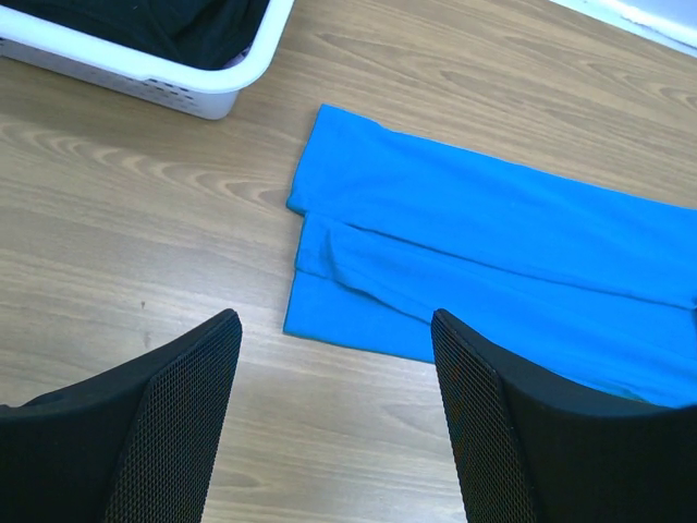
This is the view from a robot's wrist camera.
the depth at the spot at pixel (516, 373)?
about 88 mm
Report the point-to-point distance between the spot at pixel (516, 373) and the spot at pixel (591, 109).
about 458 mm
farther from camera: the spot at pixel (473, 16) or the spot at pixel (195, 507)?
the spot at pixel (473, 16)
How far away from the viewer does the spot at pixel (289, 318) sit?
about 326 mm
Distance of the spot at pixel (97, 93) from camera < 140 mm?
no
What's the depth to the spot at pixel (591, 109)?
about 444 mm
